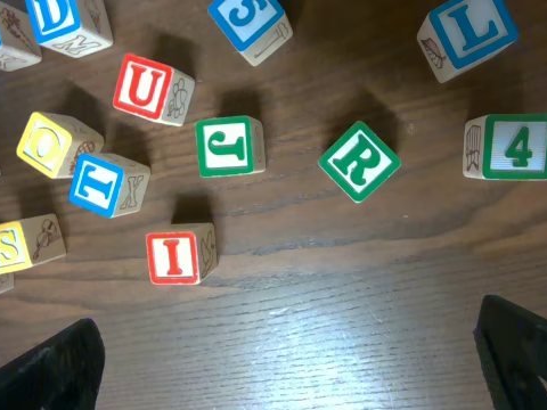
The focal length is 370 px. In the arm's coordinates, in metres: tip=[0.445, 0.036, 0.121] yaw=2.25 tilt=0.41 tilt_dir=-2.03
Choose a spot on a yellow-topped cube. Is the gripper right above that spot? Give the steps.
Yellow-topped cube: at (58, 137)
Going straight down, the gripper lands at: (316, 250)
Error right in the picture: about -0.145 m
Error up in the picture: about 0.066 m
Picture right, in the arm's axes = (cos(yaw), sin(yaw)) = (cos(2.25), sin(2.25)) = (-0.628, 0.778)
Picture up, in the arm's axes = (-sin(yaw), cos(yaw)) = (-0.778, -0.628)
Move = error right * picture right + error up * picture up = -0.145 * (-0.628, 0.778) + 0.066 * (-0.778, -0.628) = (0.040, -0.154) m
Target = tip + move = (0.445, 0.036) + (0.040, -0.154) = (0.485, -0.118) m
Distance to move = sqrt(0.040^2 + (-0.154)^2) = 0.159 m
Lined up (within 0.02 m)? 0.159 >= 0.02, so no
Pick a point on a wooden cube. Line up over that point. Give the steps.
Wooden cube: at (182, 246)
Going straight down, the gripper lands at: (316, 250)
Error right in the picture: about -0.071 m
Error up in the picture: about 0.005 m
Picture right, in the arm's axes = (cos(yaw), sin(yaw)) = (cos(2.25), sin(2.25)) = (-0.628, 0.778)
Picture up, in the arm's axes = (-sin(yaw), cos(yaw)) = (-0.778, -0.628)
Move = error right * picture right + error up * picture up = -0.071 * (-0.628, 0.778) + 0.005 * (-0.778, -0.628) = (0.041, -0.058) m
Target = tip + move = (0.445, 0.036) + (0.041, -0.058) = (0.486, -0.022) m
Distance to move = sqrt(0.041^2 + (-0.058)^2) = 0.071 m
Lined up before the move (within 0.02 m)? 0.071 >= 0.02, so no
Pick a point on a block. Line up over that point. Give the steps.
Block: at (360, 163)
Going straight down, the gripper lands at: (316, 250)
Error right in the picture: about 0.024 m
Error up in the picture: about 0.050 m
Picture right, in the arm's axes = (cos(yaw), sin(yaw)) = (cos(2.25), sin(2.25)) = (-0.628, 0.778)
Picture up, in the arm's axes = (-sin(yaw), cos(yaw)) = (-0.778, -0.628)
Move = error right * picture right + error up * picture up = 0.024 * (-0.628, 0.778) + 0.050 * (-0.778, -0.628) = (-0.054, -0.013) m
Target = tip + move = (0.445, 0.036) + (-0.054, -0.013) = (0.391, 0.023) m
Distance to move = sqrt((-0.054)^2 + (-0.013)^2) = 0.056 m
Lined up before the move (within 0.02 m)? 0.056 >= 0.02, so no
